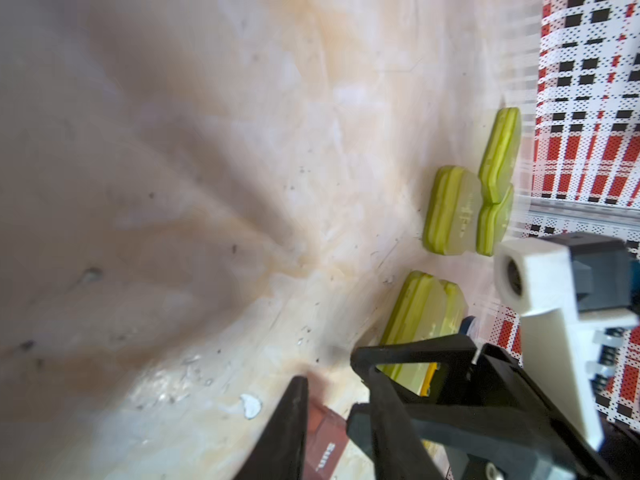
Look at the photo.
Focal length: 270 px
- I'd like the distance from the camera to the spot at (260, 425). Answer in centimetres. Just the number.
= 13.1
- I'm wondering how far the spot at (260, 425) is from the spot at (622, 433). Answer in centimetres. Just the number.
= 18.5
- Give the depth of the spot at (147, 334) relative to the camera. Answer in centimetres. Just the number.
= 8.7
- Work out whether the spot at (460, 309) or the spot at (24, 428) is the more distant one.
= spot at (460, 309)
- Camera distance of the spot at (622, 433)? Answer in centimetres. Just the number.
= 13.0
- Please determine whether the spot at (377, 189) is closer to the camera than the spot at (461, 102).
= Yes
